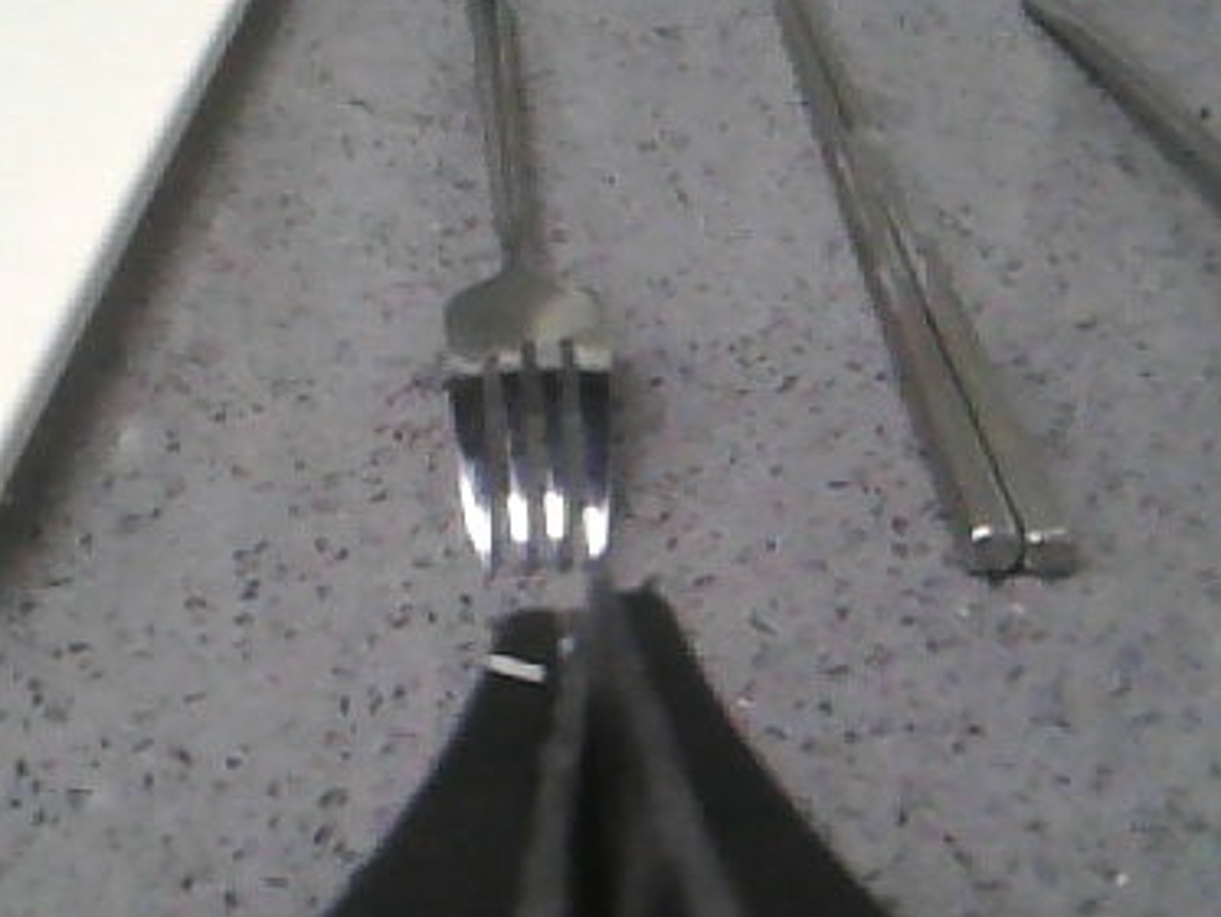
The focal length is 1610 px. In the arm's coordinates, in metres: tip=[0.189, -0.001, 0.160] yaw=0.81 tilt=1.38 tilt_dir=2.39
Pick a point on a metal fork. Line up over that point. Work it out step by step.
Metal fork: at (525, 371)
Spot straight below the gripper: below the image
Gap right in the image: about -0.012 m
Gap up in the image: about 0.106 m
Image right, in the arm's axes = (cos(yaw), sin(yaw)) = (cos(0.81), sin(0.81)) = (0.689, 0.724)
Image up, in the arm's axes = (-sin(yaw), cos(yaw)) = (-0.724, 0.689)
Move = gap right * image right + gap up * image up = -0.012 * (0.689, 0.724) + 0.106 * (-0.724, 0.689) = (-0.085, 0.064) m
Goal = tip + move = (0.189, -0.001) + (-0.085, 0.064) = (0.104, 0.063) m
Length of the move = sqrt((-0.085)^2 + 0.064^2) = 0.106 m
Already lined up (within 0.02 m)? 0.106 >= 0.02, so no
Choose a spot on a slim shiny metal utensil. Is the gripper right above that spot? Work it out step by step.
Slim shiny metal utensil: at (1000, 489)
Spot straight below the gripper: below the image
Gap right in the image: about 0.052 m
Gap up in the image: about 0.087 m
Image right, in the arm's axes = (cos(yaw), sin(yaw)) = (cos(0.81), sin(0.81)) = (0.689, 0.724)
Image up, in the arm's axes = (-sin(yaw), cos(yaw)) = (-0.724, 0.689)
Move = gap right * image right + gap up * image up = 0.052 * (0.689, 0.724) + 0.087 * (-0.724, 0.689) = (-0.027, 0.098) m
Goal = tip + move = (0.189, -0.001) + (-0.027, 0.098) = (0.162, 0.097) m
Length of the move = sqrt((-0.027)^2 + 0.098^2) = 0.102 m
Lined up (within 0.02 m)? 0.102 >= 0.02, so no
